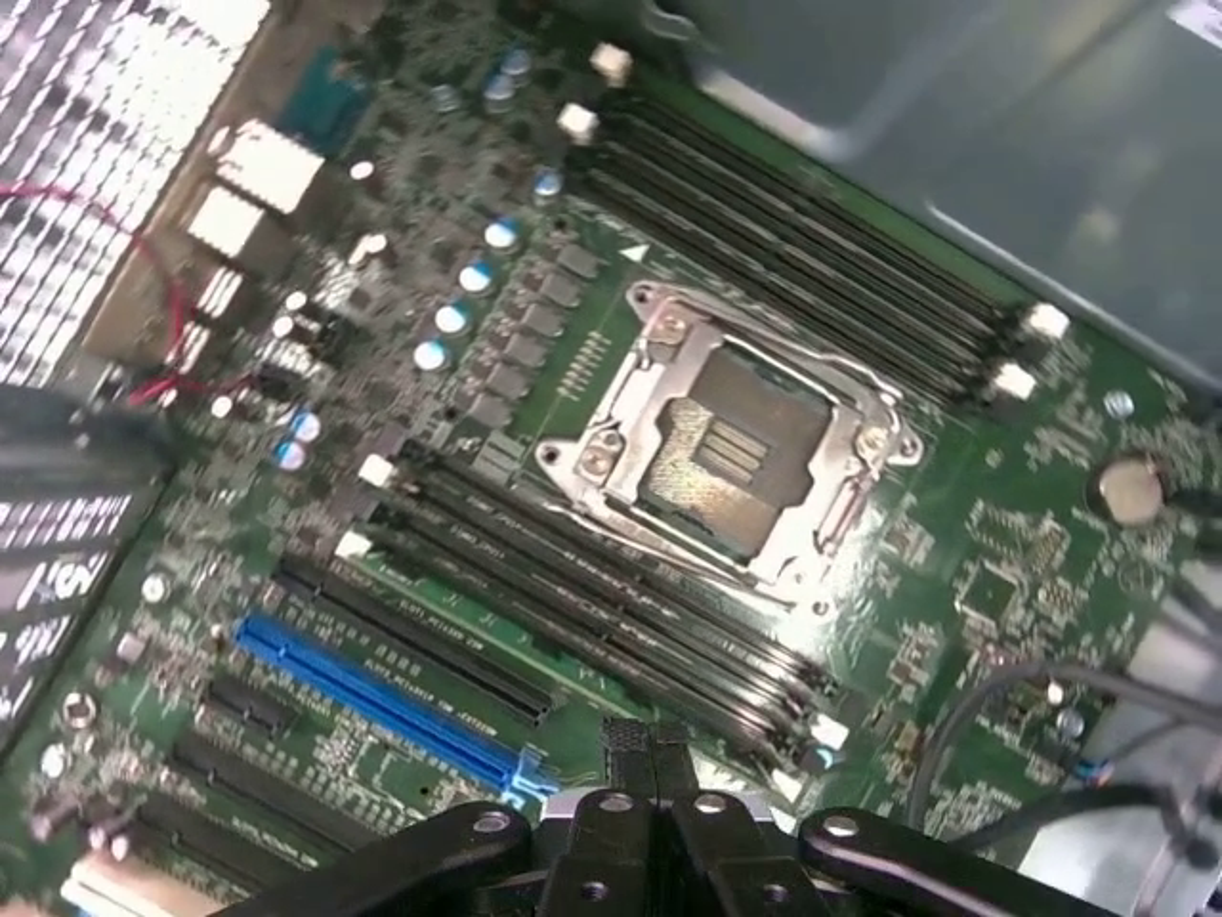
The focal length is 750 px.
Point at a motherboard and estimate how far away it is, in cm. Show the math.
Location: (613, 419)
Edge pixels: (142, 407), (963, 689)
Apparent span = √((963 - 142)² + (689 - 407)²) = 868 px
Physical span ≈ 26.2 cm
Distance = focal length · physical span / apparent span = 750 · 26.2 / 868 = 22.6 cm
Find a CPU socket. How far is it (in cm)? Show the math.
Location: (732, 453)
Edge pixels: (678, 563), (781, 335)
Apparent span = √((781 - 678)² + (563 - 335)²) = 250 px
Physical span ≈ 7.6 cm
Distance = focal length · physical span / apparent span = 750 · 7.6 / 250 = 22.8 cm
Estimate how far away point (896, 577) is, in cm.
23.1
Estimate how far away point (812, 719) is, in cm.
21.6
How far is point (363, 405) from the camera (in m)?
0.23
